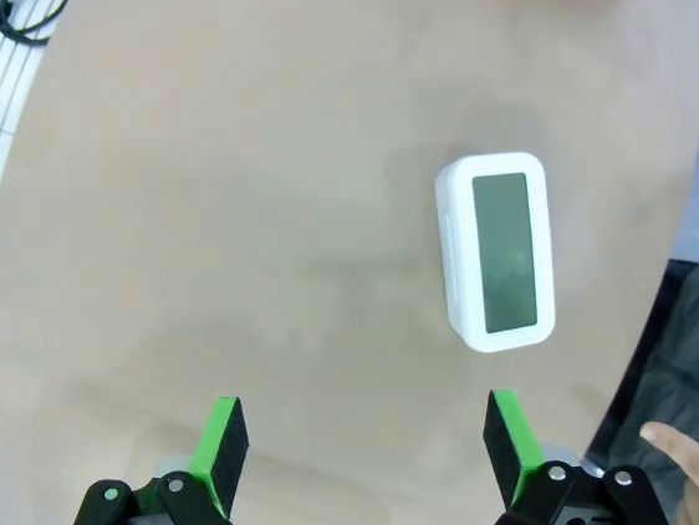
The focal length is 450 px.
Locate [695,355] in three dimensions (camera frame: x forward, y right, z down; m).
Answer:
(0.398, 0.390, 0.101)

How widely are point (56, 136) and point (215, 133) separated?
0.14 metres

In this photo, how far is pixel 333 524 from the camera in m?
0.36

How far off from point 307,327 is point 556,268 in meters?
0.21

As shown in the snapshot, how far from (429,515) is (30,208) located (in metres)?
0.45

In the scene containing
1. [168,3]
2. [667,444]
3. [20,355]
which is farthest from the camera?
[20,355]

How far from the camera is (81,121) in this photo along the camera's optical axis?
315 mm

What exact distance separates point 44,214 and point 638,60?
0.54 metres

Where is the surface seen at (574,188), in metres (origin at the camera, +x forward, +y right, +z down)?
(0.342, 0.185, -0.063)

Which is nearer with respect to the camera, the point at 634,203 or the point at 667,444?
the point at 667,444

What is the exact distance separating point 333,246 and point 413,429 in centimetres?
16.4

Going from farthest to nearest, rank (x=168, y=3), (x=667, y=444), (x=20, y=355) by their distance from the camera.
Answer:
(x=20, y=355) → (x=168, y=3) → (x=667, y=444)

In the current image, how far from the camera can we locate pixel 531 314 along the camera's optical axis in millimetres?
303

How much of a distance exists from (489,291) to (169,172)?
25.0 cm

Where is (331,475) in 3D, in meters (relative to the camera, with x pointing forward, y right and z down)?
(0.357, -0.016, 0.181)

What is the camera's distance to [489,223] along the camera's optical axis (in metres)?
0.29

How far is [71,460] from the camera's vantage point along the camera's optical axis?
1.127 feet

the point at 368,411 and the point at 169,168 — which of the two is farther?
the point at 368,411

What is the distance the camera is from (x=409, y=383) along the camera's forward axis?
13.85 inches

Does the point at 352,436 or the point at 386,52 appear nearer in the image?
the point at 386,52

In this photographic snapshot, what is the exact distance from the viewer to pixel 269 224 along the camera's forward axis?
13.10 inches

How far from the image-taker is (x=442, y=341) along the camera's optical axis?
35.0 cm

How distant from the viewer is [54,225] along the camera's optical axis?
0.32 metres
